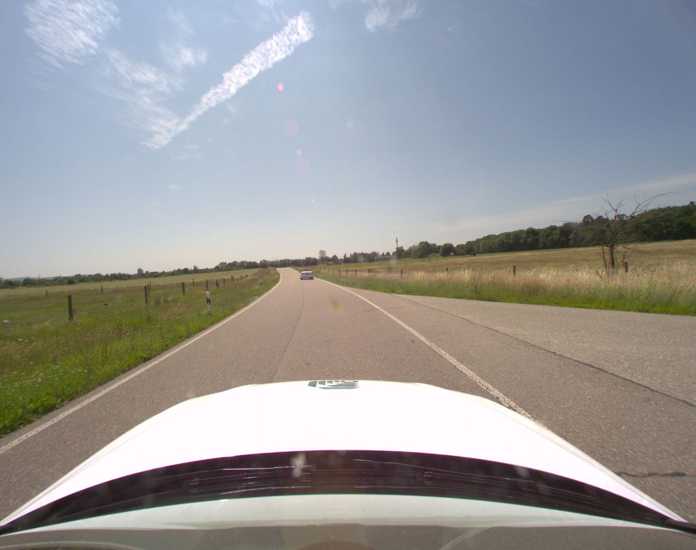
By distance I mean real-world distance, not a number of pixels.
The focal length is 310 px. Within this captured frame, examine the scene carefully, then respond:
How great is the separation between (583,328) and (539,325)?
0.79m

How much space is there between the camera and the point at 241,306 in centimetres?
1509

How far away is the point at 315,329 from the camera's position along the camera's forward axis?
767cm

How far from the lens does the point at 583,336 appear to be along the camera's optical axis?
21.3 feet

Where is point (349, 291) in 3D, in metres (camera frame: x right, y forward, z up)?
(0.02, 19.44, -1.01)

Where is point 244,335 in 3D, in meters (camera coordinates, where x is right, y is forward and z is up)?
(-2.63, 7.62, -1.50)

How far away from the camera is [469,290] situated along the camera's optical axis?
13256 mm

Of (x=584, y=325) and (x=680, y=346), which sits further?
(x=584, y=325)

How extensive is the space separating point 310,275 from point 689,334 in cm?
3577

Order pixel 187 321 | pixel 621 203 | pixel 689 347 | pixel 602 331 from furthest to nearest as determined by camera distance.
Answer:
pixel 621 203
pixel 187 321
pixel 602 331
pixel 689 347

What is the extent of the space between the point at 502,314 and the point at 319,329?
5.33 meters

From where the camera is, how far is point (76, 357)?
596 cm

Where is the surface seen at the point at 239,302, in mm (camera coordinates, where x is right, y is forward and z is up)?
(-6349, 17553, -1556)

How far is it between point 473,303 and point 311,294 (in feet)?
31.7

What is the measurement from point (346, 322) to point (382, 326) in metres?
1.15

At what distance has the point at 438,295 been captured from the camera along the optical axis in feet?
47.7

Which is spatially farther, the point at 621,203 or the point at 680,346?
the point at 621,203

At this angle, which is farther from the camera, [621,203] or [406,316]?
[621,203]

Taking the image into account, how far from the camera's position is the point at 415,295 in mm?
15848

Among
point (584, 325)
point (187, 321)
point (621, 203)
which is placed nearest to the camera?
point (584, 325)

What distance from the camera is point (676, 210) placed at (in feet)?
35.4

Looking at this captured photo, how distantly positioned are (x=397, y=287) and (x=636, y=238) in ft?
33.3

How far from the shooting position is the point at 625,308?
9041mm
